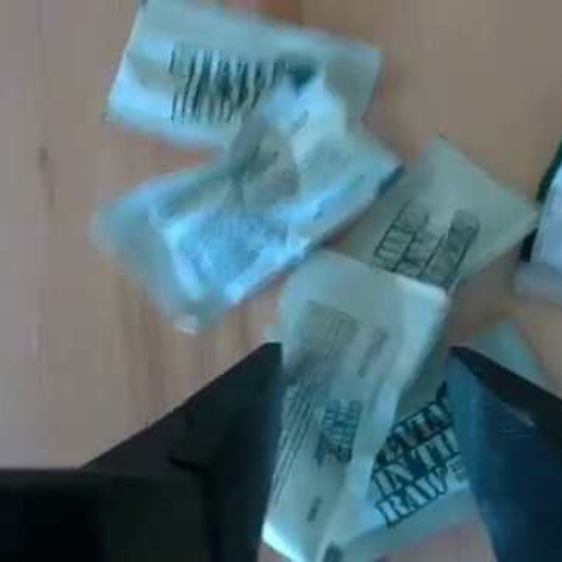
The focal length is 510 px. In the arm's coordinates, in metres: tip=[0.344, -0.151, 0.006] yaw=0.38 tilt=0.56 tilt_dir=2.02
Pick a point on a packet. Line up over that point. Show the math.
Packet: at (209, 56)
Going straight down, the gripper lands at: (373, 374)
Offset right in the image ≈ -0.038 m
Offset up in the image ≈ 0.077 m
Image right, in the arm's axes = (cos(yaw), sin(yaw)) = (cos(0.38), sin(0.38)) = (0.929, 0.371)
Image up, in the arm's axes = (-sin(yaw), cos(yaw)) = (-0.371, 0.929)
Move = offset right * image right + offset up * image up = -0.038 * (0.929, 0.371) + 0.077 * (-0.371, 0.929) = (-0.064, 0.057) m
New position = tip + move = (0.344, -0.151) + (-0.064, 0.057) = (0.280, -0.094) m
Distance to move = sqrt((-0.064)^2 + 0.057^2) = 0.086 m
Lined up before the move (within 0.02 m)? 0.086 >= 0.02, so no
